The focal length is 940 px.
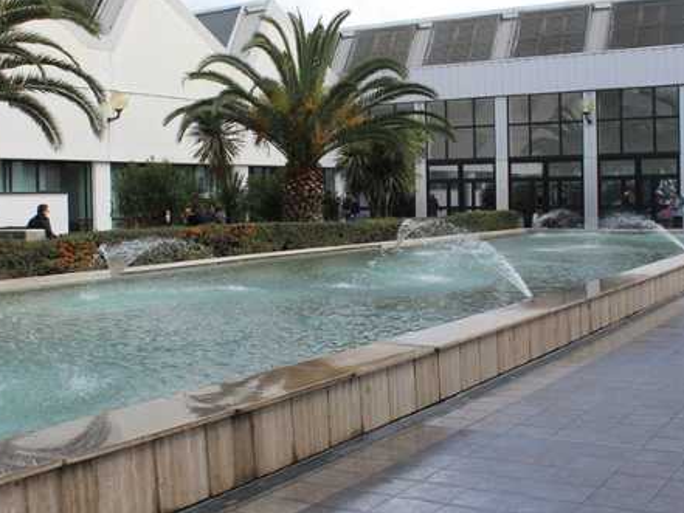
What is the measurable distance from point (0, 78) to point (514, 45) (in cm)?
2832

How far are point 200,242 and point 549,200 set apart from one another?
23054mm

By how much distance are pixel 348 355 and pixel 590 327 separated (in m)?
4.30

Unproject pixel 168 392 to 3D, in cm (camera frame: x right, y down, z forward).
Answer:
(-133, 104, 722)

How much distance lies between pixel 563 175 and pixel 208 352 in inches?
1264

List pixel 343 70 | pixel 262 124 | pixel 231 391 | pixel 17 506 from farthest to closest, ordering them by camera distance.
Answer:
1. pixel 343 70
2. pixel 262 124
3. pixel 231 391
4. pixel 17 506

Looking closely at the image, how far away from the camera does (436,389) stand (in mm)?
6702

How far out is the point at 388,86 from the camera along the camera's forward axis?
24406 mm

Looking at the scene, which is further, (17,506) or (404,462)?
(404,462)

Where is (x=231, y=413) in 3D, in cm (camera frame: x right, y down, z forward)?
(-56, 79, 481)

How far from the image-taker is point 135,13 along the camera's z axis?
1153 inches

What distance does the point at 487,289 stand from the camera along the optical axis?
552 inches

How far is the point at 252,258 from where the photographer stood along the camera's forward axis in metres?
19.9

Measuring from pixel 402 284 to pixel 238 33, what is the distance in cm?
2358

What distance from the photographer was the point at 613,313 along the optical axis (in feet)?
34.8

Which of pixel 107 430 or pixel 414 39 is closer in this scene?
pixel 107 430

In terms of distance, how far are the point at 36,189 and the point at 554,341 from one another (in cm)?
2069

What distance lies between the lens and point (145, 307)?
40.8ft

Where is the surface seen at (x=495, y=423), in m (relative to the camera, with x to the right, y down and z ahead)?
(1.00, 1.09, 6.23)

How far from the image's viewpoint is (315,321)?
10.8 metres

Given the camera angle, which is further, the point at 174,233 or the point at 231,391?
the point at 174,233

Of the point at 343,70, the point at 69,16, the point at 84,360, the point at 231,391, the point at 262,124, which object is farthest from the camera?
the point at 343,70

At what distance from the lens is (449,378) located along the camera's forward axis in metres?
6.87
